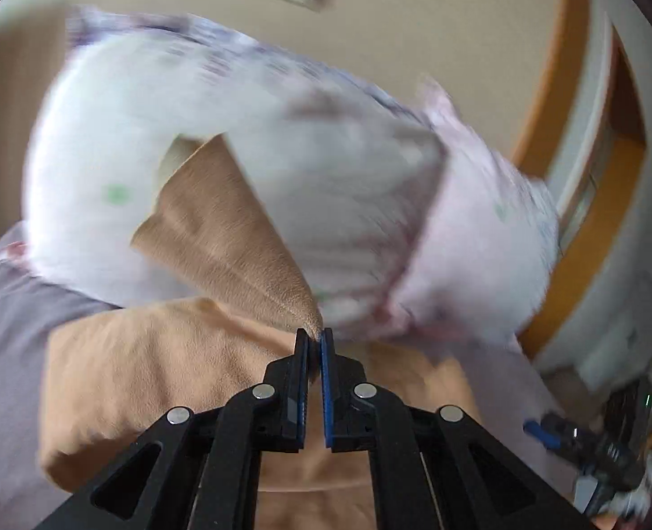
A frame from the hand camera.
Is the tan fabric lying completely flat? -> No, part of it is lifted up into a peak.
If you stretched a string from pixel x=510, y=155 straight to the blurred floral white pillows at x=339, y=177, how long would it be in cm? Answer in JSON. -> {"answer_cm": 47.6}
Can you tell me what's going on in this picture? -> A black two-fingered gripper is pinching up a corner of a folded tan cloth on a grey-purple cover, with whitish pillows behind it.
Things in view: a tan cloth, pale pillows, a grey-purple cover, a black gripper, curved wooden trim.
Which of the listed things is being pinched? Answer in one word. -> Cloth
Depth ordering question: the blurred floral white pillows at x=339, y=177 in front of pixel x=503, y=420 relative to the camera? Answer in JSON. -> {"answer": true}
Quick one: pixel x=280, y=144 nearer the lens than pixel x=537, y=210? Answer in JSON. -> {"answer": true}
